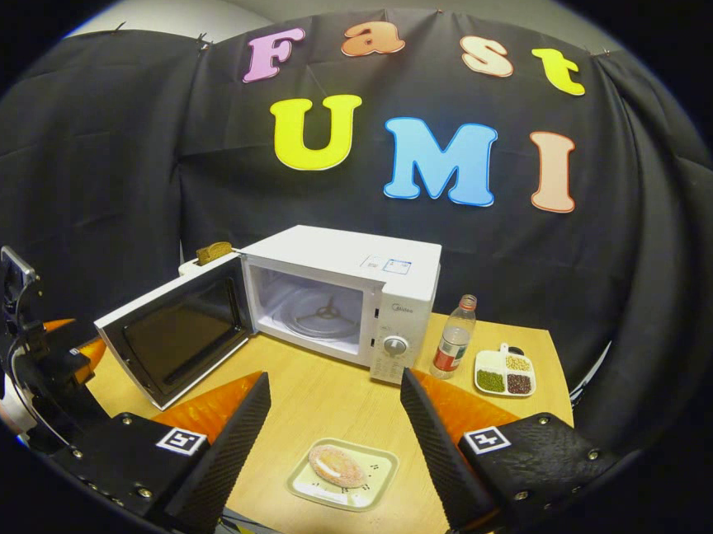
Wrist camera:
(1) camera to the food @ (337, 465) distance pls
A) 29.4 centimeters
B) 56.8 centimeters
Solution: A)
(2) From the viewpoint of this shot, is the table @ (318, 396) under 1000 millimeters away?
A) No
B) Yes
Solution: B)
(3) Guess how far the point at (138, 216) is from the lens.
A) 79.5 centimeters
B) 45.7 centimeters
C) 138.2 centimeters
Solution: A)
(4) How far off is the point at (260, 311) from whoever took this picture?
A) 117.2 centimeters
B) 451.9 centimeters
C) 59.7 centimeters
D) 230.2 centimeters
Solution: C)
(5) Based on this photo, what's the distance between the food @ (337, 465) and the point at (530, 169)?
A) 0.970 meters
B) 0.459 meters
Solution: A)
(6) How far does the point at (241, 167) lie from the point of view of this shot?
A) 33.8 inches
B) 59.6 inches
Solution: A)
